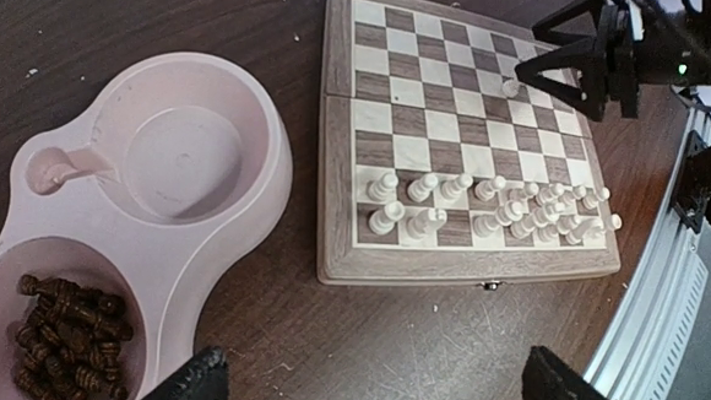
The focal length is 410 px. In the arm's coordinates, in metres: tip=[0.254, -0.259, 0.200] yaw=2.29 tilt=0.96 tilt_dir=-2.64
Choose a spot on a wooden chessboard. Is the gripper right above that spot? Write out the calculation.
Wooden chessboard: at (414, 103)
Where the gripper would land: (295, 366)
Gap right in the image ≈ 0.082 m
Gap up in the image ≈ 0.210 m
Image right, in the arm's axes = (cos(yaw), sin(yaw)) = (cos(2.29), sin(2.29)) = (-0.659, 0.752)
Image up, in the arm's axes = (-sin(yaw), cos(yaw)) = (-0.752, -0.659)
Move = gap right * image right + gap up * image up = 0.082 * (-0.659, 0.752) + 0.210 * (-0.752, -0.659) = (-0.212, -0.077) m
Goal = tip + move = (0.254, -0.259) + (-0.212, -0.077) = (0.042, -0.336) m
Distance to move = sqrt((-0.212)^2 + (-0.077)^2) = 0.226 m
Lined up (within 0.02 m)? 0.226 >= 0.02, so no
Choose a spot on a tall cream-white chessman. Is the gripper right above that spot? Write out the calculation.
Tall cream-white chessman: at (381, 222)
Where the gripper would land: (295, 366)
Gap right in the image ≈ 0.051 m
Gap up in the image ≈ 0.099 m
Image right, in the arm's axes = (cos(yaw), sin(yaw)) = (cos(2.29), sin(2.29)) = (-0.659, 0.752)
Image up, in the arm's axes = (-sin(yaw), cos(yaw)) = (-0.752, -0.659)
Move = gap right * image right + gap up * image up = 0.051 * (-0.659, 0.752) + 0.099 * (-0.752, -0.659) = (-0.108, -0.027) m
Goal = tip + move = (0.254, -0.259) + (-0.108, -0.027) = (0.146, -0.286) m
Distance to move = sqrt((-0.108)^2 + (-0.027)^2) = 0.111 m
Lined up (within 0.02 m)? 0.111 >= 0.02, so no
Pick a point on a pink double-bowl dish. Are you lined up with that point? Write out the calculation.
Pink double-bowl dish: at (142, 198)
Where the gripper would land: (295, 366)
Gap right in the image ≈ -0.119 m
Gap up in the image ≈ 0.101 m
Image right, in the arm's axes = (cos(yaw), sin(yaw)) = (cos(2.29), sin(2.29)) = (-0.659, 0.752)
Image up, in the arm's axes = (-sin(yaw), cos(yaw)) = (-0.752, -0.659)
Move = gap right * image right + gap up * image up = -0.119 * (-0.659, 0.752) + 0.101 * (-0.752, -0.659) = (0.002, -0.156) m
Goal = tip + move = (0.254, -0.259) + (0.002, -0.156) = (0.256, -0.415) m
Distance to move = sqrt(0.002^2 + (-0.156)^2) = 0.156 m
Lined up (within 0.02 m)? 0.156 >= 0.02, so no
